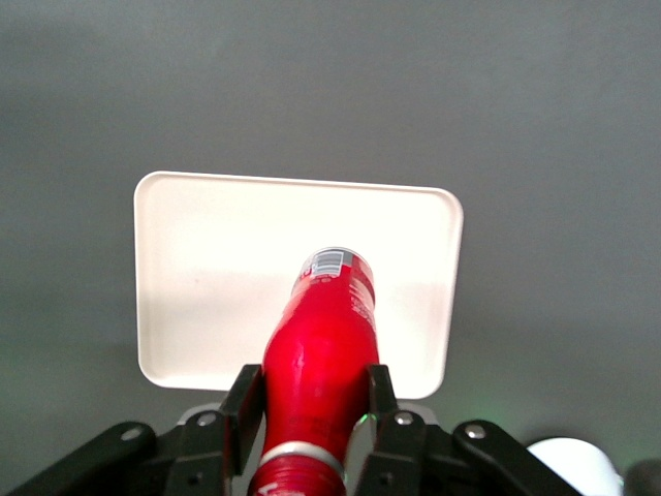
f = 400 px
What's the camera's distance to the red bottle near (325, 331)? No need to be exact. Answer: 6 inches
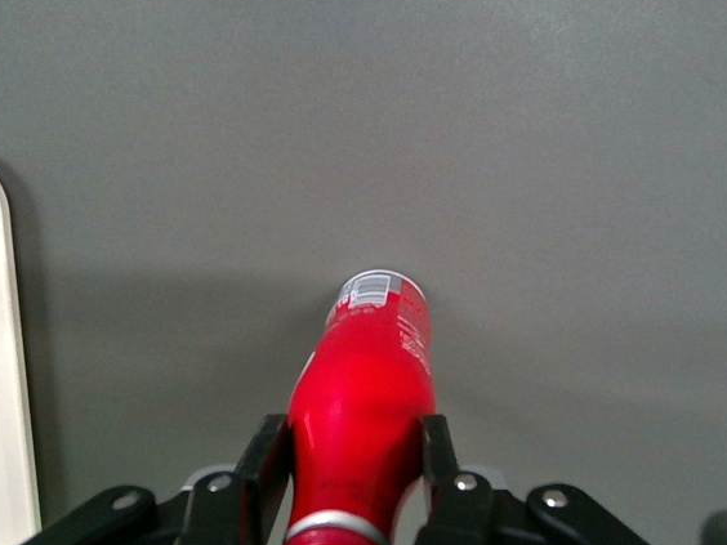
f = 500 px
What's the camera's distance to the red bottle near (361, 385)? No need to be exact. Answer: 6 inches
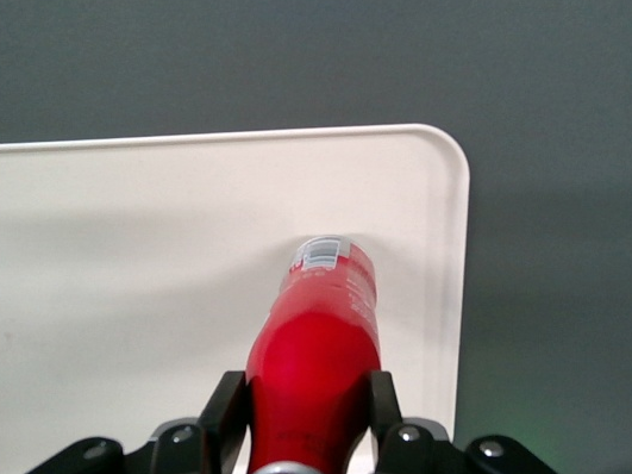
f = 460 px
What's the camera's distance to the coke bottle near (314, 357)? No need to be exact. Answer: 5 inches
